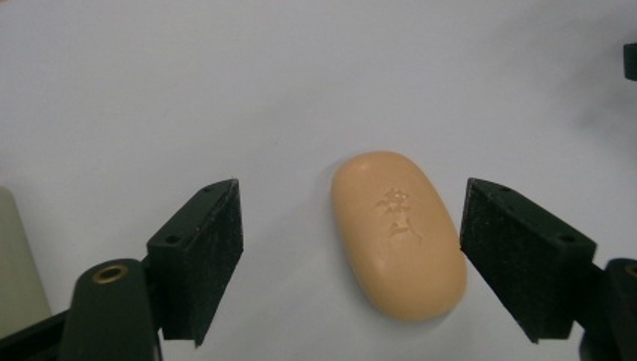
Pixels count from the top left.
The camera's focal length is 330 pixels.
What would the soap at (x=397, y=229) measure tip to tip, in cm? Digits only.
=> 8.9
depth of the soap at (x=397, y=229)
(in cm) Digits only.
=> 15.8
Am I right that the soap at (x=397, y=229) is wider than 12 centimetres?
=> No
